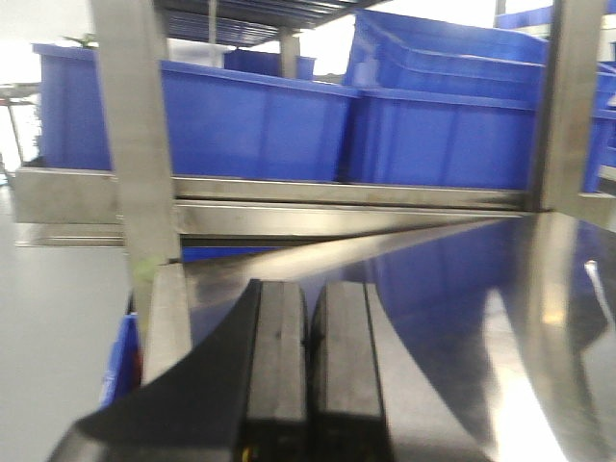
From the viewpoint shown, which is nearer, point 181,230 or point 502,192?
point 181,230

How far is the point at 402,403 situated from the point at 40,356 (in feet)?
5.757

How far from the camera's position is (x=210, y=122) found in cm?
67.3

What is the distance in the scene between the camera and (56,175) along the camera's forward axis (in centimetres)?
56.8

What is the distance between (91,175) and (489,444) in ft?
1.618

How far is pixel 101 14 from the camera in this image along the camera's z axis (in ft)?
1.604

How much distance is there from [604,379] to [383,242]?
32.2cm

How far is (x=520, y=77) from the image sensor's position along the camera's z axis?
731 mm

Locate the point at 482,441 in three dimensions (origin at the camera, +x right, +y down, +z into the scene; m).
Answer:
(0.112, 0.141, 0.291)

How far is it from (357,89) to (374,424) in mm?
689

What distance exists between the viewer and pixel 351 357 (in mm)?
87

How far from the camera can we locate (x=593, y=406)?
1.041 ft

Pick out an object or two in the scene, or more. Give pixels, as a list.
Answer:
- steel tabletop (452,319)

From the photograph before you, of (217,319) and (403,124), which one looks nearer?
(217,319)

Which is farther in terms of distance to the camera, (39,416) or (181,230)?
(39,416)

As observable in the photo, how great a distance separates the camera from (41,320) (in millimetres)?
1789

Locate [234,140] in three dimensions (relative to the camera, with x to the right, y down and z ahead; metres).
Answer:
(-0.092, -0.102, 0.691)

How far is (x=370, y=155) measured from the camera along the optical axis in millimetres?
724
